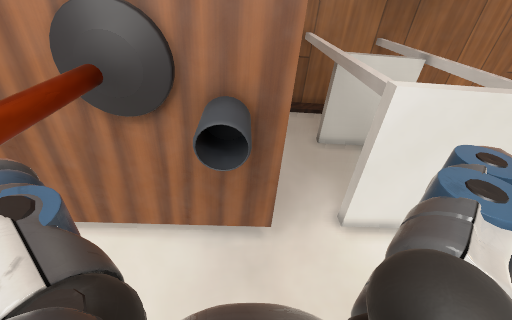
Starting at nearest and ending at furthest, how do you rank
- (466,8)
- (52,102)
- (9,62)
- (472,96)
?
(52,102), (9,62), (472,96), (466,8)

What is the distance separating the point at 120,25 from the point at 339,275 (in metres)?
0.505

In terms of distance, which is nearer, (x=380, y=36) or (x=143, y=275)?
(x=143, y=275)

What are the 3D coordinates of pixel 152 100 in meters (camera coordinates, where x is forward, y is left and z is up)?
(0.309, 0.131, 0.075)

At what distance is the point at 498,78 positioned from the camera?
0.522 metres

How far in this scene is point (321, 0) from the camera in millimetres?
926

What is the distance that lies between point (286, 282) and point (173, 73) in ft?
1.262

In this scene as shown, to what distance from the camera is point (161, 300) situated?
1.294 feet

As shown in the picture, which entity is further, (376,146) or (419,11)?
(419,11)

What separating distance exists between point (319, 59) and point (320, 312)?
953 mm

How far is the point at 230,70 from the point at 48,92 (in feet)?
0.609

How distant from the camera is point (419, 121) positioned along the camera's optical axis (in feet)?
1.349

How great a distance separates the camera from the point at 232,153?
0.326m

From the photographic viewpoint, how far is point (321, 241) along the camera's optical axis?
51.5 cm

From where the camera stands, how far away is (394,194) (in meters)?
0.504

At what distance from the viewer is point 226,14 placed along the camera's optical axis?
0.273m

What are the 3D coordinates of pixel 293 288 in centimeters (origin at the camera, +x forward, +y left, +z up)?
(42.7, -6.6, -22.5)

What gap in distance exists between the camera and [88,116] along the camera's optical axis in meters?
0.335

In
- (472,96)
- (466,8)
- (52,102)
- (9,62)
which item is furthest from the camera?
(466,8)

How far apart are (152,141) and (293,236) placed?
0.341 meters

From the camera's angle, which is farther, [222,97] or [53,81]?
[222,97]

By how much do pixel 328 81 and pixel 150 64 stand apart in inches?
37.95

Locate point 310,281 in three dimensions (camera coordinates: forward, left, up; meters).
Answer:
(0.440, -0.098, -0.219)
